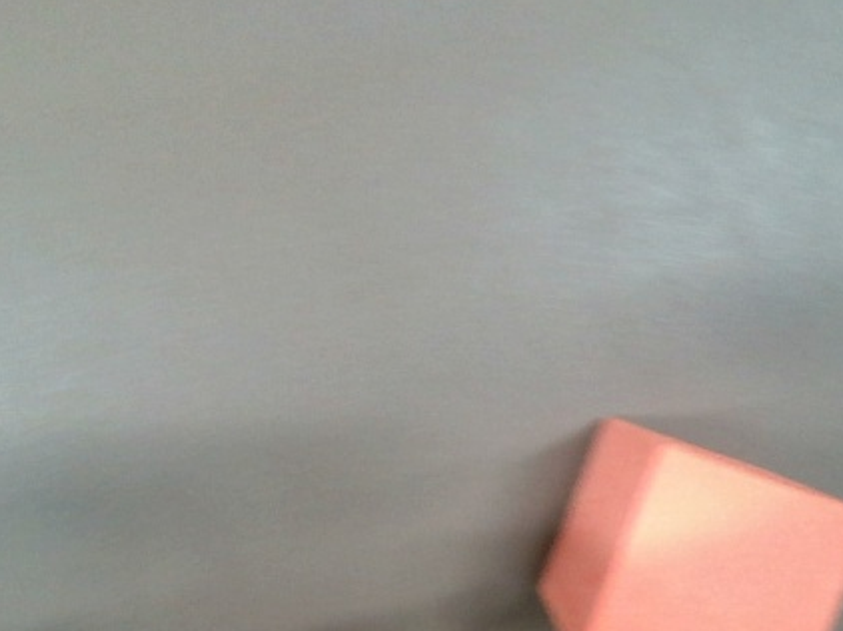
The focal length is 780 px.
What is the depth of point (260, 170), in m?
0.240
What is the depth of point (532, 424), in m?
0.250
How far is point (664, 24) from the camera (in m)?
0.240
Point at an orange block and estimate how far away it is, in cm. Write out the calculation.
Location: (700, 566)
Opposite edges: (562, 527), (831, 628)
Apparent size = sqrt((831 - 562)**2 + (628 - 527)**2) = 287 px
Physical size ~ 7.9 cm
Distance = focal length * physical size / apparent size = 780 * 7.9 / 287 = 21.5 cm
